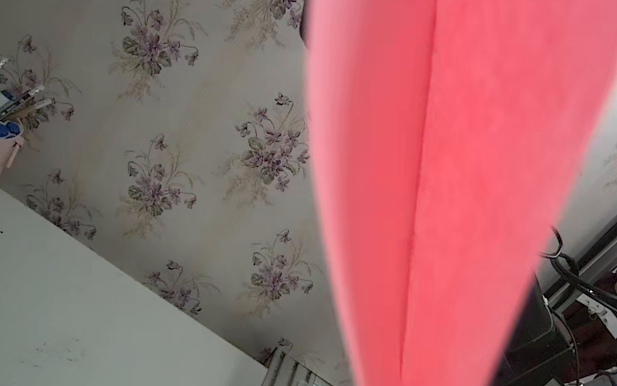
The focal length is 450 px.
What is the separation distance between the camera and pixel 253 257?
817mm

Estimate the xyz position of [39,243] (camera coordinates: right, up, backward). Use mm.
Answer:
(-371, -73, -750)

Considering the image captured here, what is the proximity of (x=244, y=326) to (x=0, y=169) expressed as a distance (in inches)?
16.24

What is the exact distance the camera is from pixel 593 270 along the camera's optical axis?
0.644m

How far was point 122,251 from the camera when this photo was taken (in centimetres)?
85.8

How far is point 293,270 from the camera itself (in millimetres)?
811

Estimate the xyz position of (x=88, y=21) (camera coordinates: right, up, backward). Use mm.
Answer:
(-298, 225, -754)

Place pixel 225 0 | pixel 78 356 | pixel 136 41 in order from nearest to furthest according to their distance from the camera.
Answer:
pixel 78 356, pixel 225 0, pixel 136 41

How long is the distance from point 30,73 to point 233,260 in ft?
1.275

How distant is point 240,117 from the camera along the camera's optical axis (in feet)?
2.459

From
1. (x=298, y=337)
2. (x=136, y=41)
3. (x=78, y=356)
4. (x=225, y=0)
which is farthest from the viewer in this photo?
(x=298, y=337)

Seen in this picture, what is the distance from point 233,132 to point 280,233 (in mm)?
168

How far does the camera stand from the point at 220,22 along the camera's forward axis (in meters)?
0.713

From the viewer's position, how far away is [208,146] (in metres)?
0.775

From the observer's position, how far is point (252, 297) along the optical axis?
84.0 cm

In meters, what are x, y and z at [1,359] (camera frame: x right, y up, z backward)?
(-0.339, -0.182, -0.598)

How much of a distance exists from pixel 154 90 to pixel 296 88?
21.3 centimetres

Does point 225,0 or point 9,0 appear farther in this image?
point 9,0

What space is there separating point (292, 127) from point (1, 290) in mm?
421

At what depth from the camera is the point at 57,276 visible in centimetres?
72.5

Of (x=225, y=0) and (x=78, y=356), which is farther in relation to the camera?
(x=225, y=0)

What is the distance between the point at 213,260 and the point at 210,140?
19.7 cm
